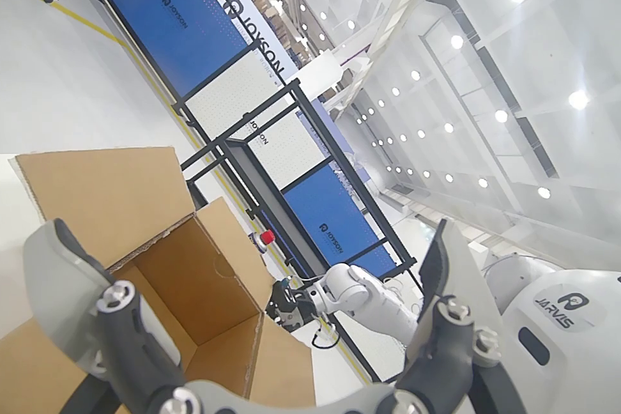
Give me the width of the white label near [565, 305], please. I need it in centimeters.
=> 8.2 centimeters
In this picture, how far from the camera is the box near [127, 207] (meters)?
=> 0.346 meters
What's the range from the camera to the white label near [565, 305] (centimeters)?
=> 38.7 centimeters
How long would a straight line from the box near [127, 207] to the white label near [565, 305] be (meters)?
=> 0.568 meters
